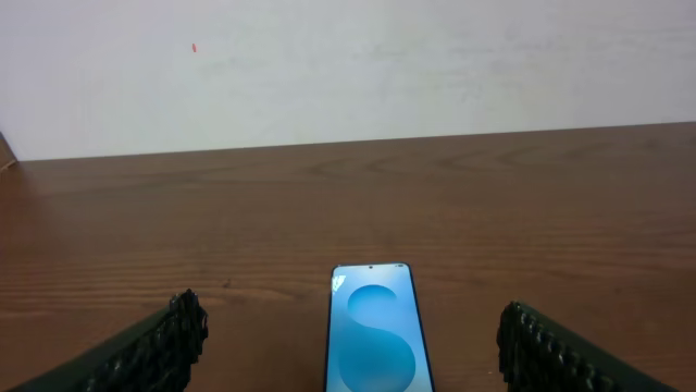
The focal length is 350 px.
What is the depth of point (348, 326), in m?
0.281
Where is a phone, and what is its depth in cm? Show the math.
Location: (377, 363)
Edge pixels: (328, 327), (421, 327)
Apparent span = 421 - 328 = 93 px
Actual span: about 7.3 cm
Distance from the camera = focal length * actual span / apparent span = 350 * 7.3 / 93 = 27.5 cm
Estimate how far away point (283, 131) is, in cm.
59.7
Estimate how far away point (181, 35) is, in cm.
51.4
